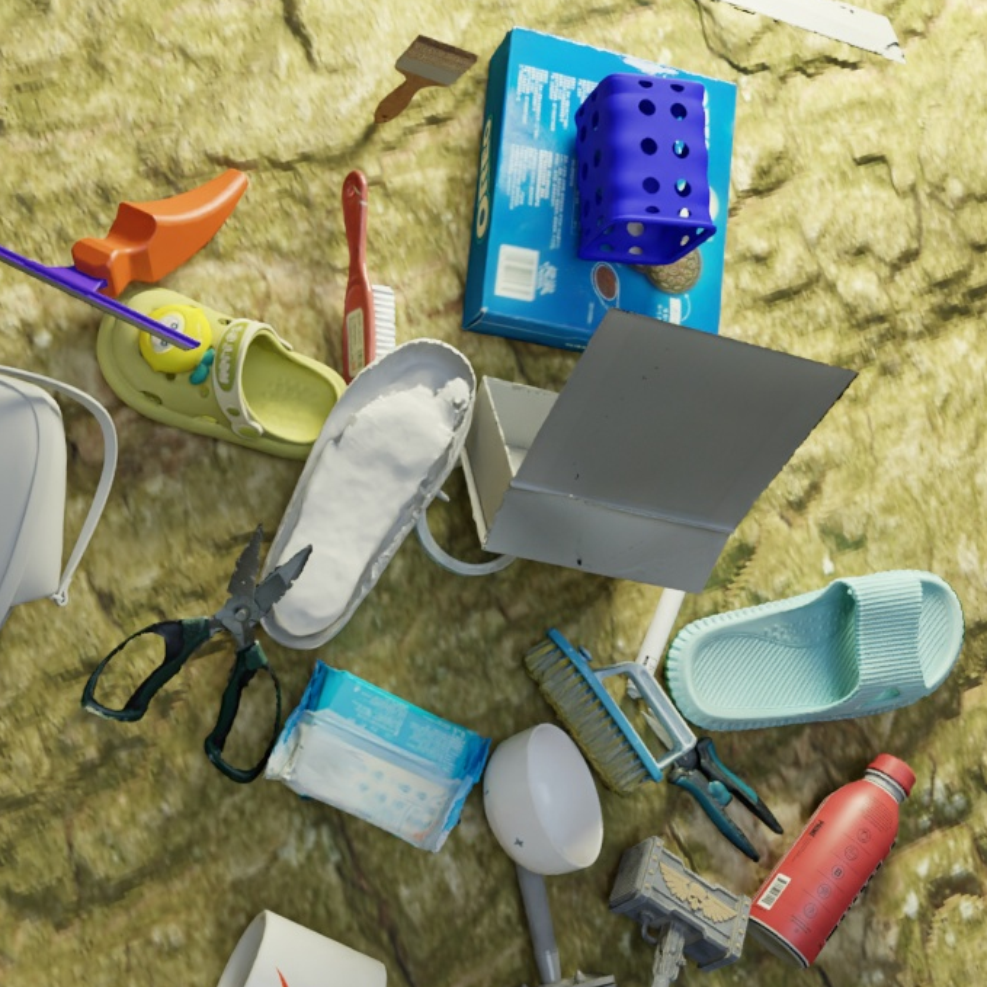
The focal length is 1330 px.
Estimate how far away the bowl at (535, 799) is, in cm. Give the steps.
Opposite edges: (543, 723), (542, 875)
Real size parallel to the image plane ≈ 11.0 cm
Size in pixels = √((543 - 542)² + (875 - 723)²) = 152 px
Distance from the camera = focal length × real size / size in pixels = 1330 × 11.0 / 152 = 96.2 cm
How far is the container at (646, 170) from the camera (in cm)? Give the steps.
Opposite edges: (646, 76), (646, 266)
Real size parallel to the image plane ≈ 14.1 cm
Size in pixels = 266 - 76 = 190 px
Distance from the camera = focal length × real size / size in pixels = 1330 × 14.1 / 190 = 98.7 cm
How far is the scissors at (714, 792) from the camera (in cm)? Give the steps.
Opposite edges: (663, 768), (760, 861)
Real size parallel to the image plane ≈ 10.4 cm
Size in pixels = √((760 - 663)² + (861 - 768)²) = 134 px
Distance from the camera = focal length × real size / size in pixels = 1330 × 10.4 / 134 = 103.2 cm
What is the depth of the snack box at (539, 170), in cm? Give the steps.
Opposite edges: (577, 42), (577, 351)
Real size parallel to the image plane ≈ 24.4 cm
Size in pixels = 351 - 42 = 309 px
Distance from the camera = focal length × real size / size in pixels = 1330 × 24.4 / 309 = 105.0 cm
